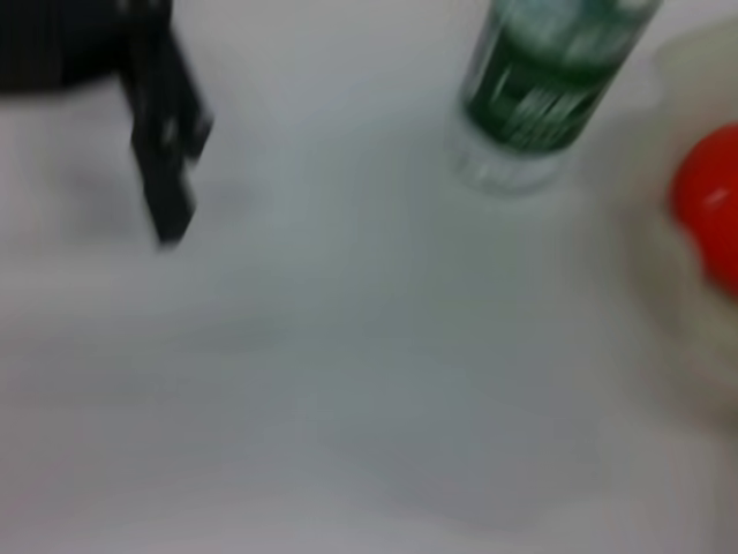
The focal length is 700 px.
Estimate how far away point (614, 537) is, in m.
0.278
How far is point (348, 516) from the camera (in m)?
0.266
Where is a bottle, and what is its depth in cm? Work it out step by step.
Pixel: (542, 94)
Edge pixels: (478, 38), (595, 111)
Size in the image = √((595 − 478)² + (111 − 38)²) = 138 px
True size ≈ 5.8 cm
Depth = focal length × true size ÷ size in the image = 700 × 5.8 ÷ 138 = 29.4 cm
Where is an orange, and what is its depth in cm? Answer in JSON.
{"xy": [709, 196], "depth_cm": 30.4}
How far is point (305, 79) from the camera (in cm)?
37.1
